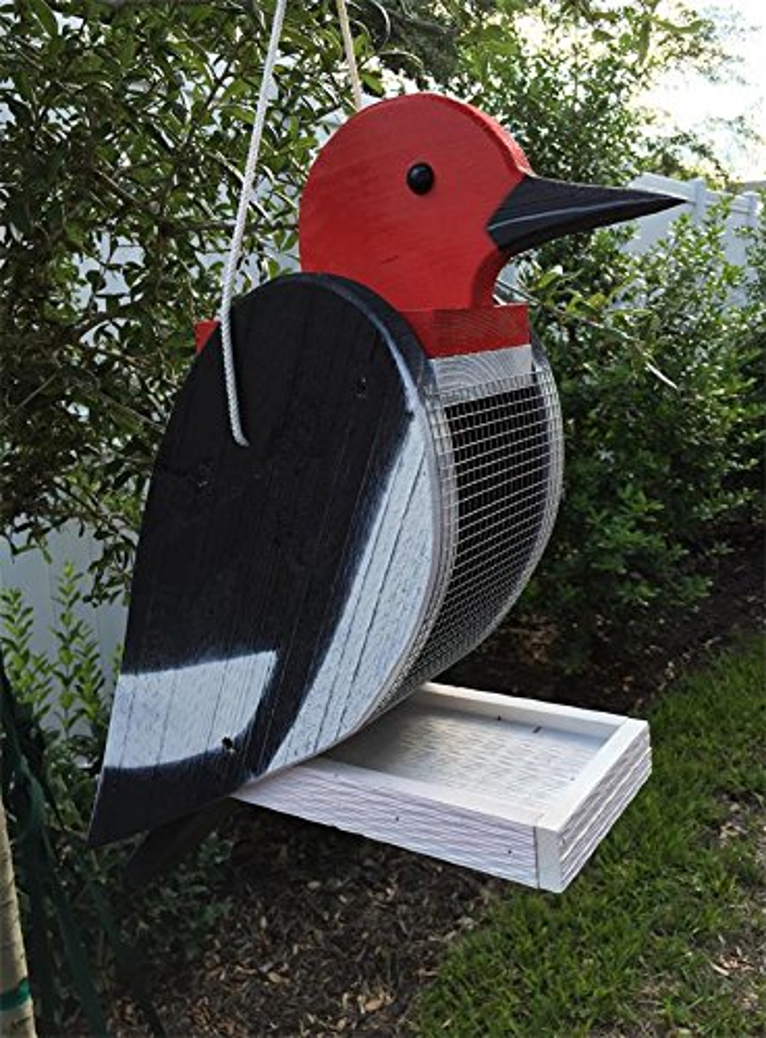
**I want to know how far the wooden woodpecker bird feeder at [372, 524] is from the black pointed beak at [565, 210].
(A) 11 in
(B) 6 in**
(B) 6 in

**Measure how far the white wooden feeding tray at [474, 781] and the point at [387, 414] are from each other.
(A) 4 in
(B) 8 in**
(B) 8 in

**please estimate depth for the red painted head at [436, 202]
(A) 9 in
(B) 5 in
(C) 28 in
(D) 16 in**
(C) 28 in

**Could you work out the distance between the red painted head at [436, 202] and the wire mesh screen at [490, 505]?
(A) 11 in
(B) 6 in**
(B) 6 in

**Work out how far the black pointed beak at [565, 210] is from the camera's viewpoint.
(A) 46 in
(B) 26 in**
(B) 26 in

